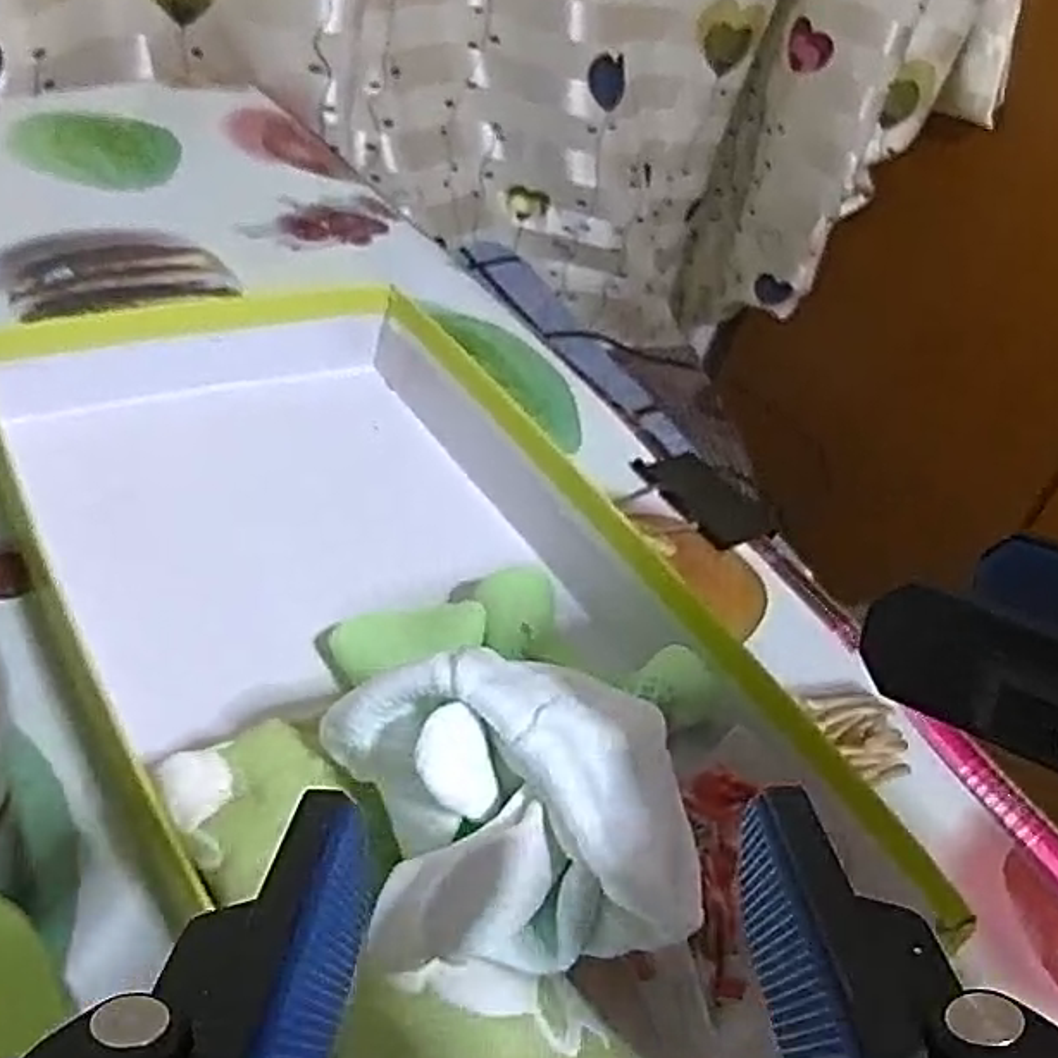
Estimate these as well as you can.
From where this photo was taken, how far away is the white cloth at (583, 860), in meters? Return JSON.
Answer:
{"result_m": 0.185}
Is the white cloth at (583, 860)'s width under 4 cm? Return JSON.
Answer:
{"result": false}
